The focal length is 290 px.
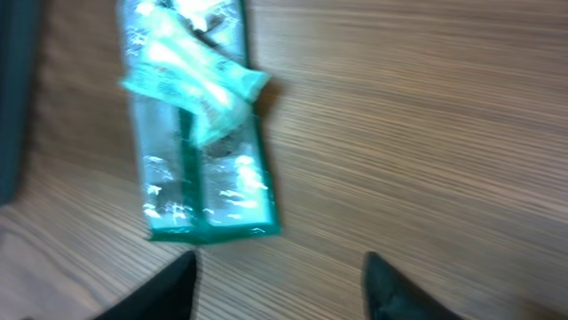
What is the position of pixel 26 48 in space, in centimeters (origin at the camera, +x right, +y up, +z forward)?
(-31.2, 13.6, 34.9)

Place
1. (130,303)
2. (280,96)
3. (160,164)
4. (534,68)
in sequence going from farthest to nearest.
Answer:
(160,164)
(280,96)
(534,68)
(130,303)

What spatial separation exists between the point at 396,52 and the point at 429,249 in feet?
0.477

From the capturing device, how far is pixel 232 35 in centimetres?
24.1

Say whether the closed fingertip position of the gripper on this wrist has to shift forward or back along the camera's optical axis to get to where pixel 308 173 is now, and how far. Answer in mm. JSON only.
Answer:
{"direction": "forward", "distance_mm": 143}

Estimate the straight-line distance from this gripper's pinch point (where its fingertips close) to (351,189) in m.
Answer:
0.143

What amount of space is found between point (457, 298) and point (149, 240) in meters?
0.272

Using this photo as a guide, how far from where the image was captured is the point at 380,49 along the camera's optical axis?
8.29 inches

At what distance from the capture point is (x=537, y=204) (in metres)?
0.183

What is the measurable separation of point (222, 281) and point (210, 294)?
0.86 inches

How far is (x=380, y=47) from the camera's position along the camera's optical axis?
0.210m

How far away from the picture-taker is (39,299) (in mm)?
402

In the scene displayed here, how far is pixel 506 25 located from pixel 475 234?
138mm

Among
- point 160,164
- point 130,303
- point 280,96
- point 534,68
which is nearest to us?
point 130,303

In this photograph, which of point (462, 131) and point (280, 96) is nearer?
point (462, 131)

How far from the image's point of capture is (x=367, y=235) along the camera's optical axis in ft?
0.736

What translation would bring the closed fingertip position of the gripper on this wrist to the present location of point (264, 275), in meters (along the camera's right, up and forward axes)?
(-0.015, -0.071, 0.167)

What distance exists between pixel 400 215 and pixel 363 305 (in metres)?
0.080

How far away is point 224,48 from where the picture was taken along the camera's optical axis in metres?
0.243

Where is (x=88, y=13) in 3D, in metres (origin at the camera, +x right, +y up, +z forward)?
(-0.216, 0.163, 0.319)

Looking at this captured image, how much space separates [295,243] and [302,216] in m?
0.025

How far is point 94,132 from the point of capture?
32.9 cm

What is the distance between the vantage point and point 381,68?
0.693ft

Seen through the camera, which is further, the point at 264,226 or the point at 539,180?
the point at 264,226

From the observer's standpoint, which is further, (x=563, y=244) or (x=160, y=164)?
(x=160, y=164)

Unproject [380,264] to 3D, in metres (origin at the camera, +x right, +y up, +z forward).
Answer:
(0.028, -0.030, 0.081)

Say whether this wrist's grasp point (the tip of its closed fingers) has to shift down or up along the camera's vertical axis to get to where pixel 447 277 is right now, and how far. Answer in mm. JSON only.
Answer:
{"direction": "down", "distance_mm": 50}
